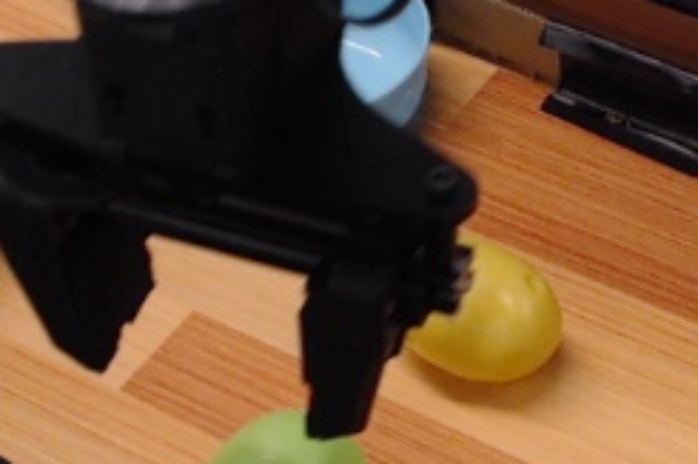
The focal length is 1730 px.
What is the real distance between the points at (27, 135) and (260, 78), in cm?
5.5
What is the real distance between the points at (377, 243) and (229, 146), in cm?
3.2
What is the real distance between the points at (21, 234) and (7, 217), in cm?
0.4
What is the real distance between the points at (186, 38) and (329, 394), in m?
0.08
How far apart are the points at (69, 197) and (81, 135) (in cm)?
2.3
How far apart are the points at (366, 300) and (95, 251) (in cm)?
6.7
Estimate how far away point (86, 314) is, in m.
0.34
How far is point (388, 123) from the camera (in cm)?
30.8
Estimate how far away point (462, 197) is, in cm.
29.6
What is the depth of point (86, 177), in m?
0.32
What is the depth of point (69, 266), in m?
0.33
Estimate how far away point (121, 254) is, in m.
0.35
